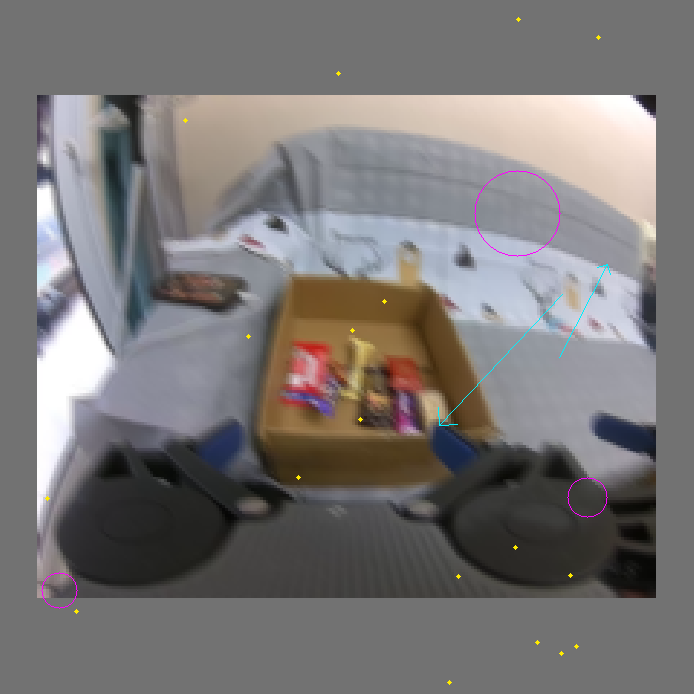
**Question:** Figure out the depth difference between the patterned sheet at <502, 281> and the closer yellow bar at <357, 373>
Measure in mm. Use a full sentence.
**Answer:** Subtracting the depth of the yellow bar at <357, 373> from that of the patterned sheet at <502, 281> gives 269 millimetres.

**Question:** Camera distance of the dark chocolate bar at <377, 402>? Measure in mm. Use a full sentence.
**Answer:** The depth of the dark chocolate bar at <377, 402> is 429 millimetres.

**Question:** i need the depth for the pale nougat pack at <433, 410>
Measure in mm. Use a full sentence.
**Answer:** In this image, the depth of the pale nougat pack at <433, 410> is roughly 408 millimetres.

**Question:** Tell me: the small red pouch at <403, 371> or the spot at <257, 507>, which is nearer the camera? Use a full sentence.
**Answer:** In this photo, of the small red pouch at <403, 371> and the spot at <257, 507>, the one closer to the camera is the spot at <257, 507>.

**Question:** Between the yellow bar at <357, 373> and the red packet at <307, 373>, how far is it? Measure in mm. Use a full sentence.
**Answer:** A straight line from the red packet at <307, 373> to the yellow bar at <357, 373> would be 82 millimetres long.

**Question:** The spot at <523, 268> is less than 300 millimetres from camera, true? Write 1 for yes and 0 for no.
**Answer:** 0

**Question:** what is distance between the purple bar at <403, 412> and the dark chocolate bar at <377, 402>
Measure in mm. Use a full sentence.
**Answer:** The vector from the purple bar at <403, 412> to the dark chocolate bar at <377, 402> has a length of 44 millimetres.

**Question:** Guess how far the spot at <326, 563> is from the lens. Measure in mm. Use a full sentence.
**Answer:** Seen from the camera, the spot at <326, 563> lies at a depth of 43 millimetres.

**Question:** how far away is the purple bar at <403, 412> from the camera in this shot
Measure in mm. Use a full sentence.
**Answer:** The distance between the lens and the purple bar at <403, 412> is 429 millimetres.

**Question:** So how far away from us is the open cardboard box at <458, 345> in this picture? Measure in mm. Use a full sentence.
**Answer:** The open cardboard box at <458, 345> is at a depth of 423 millimetres.

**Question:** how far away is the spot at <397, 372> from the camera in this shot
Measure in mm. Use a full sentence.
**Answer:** From the lens, the spot at <397, 372> is about 461 millimetres away.

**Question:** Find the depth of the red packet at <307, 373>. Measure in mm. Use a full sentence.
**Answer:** From the viewpoint of this photo, the red packet at <307, 373> is 471 millimetres away.

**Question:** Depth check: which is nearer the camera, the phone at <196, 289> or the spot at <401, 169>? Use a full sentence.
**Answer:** Weighing the phone at <196, 289> against the spot at <401, 169> for camera distance, the nearer is the phone at <196, 289>.

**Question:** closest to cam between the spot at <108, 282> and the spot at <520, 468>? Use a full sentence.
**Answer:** Between the spot at <108, 282> and the spot at <520, 468>, the one more in the foreground is the spot at <520, 468>.

